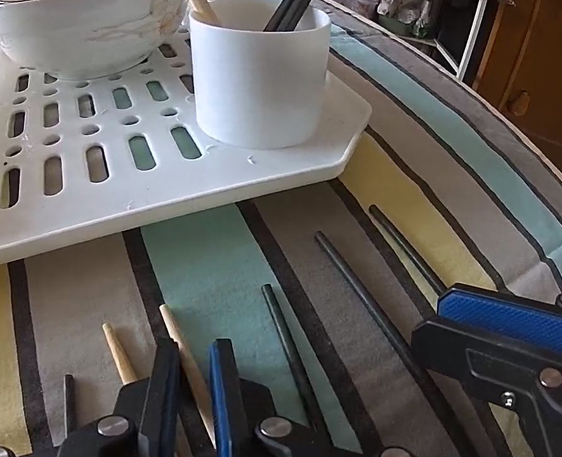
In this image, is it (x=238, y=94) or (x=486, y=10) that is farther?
(x=486, y=10)

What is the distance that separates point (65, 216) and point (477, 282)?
192mm

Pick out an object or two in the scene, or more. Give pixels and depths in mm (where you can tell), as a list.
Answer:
- wooden chopstick (178, 338)
- drying rack (74, 216): 146 mm
- white cup (259, 86): 164 mm

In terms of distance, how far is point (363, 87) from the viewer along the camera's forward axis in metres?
0.28

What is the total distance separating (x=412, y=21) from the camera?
1359mm

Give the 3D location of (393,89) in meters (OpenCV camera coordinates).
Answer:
(0.095, -0.111, 0.293)

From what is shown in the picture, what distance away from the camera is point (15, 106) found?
205 millimetres

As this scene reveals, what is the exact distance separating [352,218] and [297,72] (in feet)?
0.23

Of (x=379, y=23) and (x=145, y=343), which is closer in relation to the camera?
(x=145, y=343)

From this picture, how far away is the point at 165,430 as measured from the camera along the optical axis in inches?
2.89

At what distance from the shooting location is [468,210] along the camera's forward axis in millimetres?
207

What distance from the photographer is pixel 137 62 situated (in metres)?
0.24

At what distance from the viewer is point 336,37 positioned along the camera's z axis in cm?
35.1

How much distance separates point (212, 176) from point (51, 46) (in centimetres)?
13.4

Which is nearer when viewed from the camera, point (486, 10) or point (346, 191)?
point (346, 191)

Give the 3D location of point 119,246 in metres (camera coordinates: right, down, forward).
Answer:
(-0.066, 0.007, 0.150)

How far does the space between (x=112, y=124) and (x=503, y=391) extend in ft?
0.71

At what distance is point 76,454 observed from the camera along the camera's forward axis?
2.31 inches
